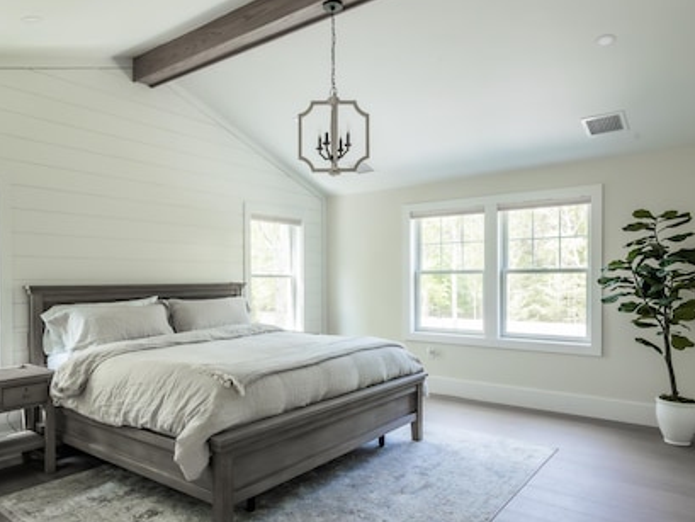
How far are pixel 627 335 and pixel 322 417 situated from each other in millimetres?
3065

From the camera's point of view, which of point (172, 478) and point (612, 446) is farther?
point (612, 446)

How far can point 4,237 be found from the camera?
145 inches

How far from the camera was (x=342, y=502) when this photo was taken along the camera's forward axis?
2984mm

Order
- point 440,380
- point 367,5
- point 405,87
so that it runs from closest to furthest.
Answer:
1. point 367,5
2. point 405,87
3. point 440,380

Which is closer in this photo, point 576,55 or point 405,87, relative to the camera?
point 576,55

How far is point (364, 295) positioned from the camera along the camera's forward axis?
6.44 m

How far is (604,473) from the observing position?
353cm

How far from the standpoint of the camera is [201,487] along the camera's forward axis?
263 centimetres

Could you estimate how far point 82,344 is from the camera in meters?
3.68

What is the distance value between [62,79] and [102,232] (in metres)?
1.21

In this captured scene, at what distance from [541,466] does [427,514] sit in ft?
3.76

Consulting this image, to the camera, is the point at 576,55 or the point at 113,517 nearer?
the point at 113,517

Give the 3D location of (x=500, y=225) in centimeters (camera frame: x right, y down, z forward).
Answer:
(151, -34, 545)

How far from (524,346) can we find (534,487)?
6.88ft

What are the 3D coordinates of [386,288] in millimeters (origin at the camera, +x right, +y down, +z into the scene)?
(444, 327, 6251)

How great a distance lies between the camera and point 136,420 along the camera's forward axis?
114 inches

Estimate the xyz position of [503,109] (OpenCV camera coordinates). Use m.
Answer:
(1.25, -1.21, 4.48)

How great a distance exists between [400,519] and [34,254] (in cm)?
316

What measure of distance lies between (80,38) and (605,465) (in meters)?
4.67

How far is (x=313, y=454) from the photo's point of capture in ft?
10.1

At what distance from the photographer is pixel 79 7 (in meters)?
3.17

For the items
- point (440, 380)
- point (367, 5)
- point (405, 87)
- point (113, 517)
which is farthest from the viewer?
point (440, 380)
